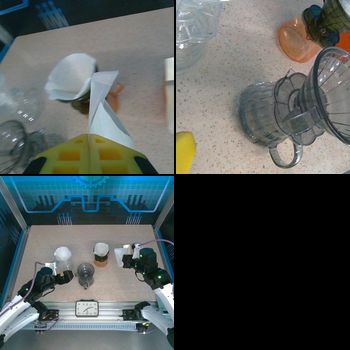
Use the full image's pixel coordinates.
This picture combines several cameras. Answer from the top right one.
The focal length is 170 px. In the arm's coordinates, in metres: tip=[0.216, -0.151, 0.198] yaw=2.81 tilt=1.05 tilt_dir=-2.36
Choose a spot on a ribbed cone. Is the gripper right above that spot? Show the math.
Ribbed cone: at (339, 96)
Spot straight below the gripper: (195, 148)
Gap right in the image: about 0.134 m
Gap up in the image: about 0.064 m
Image right, in the arm's axes = (cos(yaw), sin(yaw)) = (cos(2.81), sin(2.81)) = (-0.946, 0.326)
Image up, in the arm's axes = (-sin(yaw), cos(yaw)) = (-0.326, -0.946)
Move = gap right * image right + gap up * image up = 0.134 * (-0.946, 0.326) + 0.064 * (-0.326, -0.946) = (-0.148, -0.017) m
Goal = tip + move = (0.216, -0.151) + (-0.148, -0.017) = (0.068, -0.168) m
Distance to move = sqrt((-0.148)^2 + (-0.017)^2) = 0.149 m
Lined up (within 0.02 m)? 0.149 >= 0.02, so no
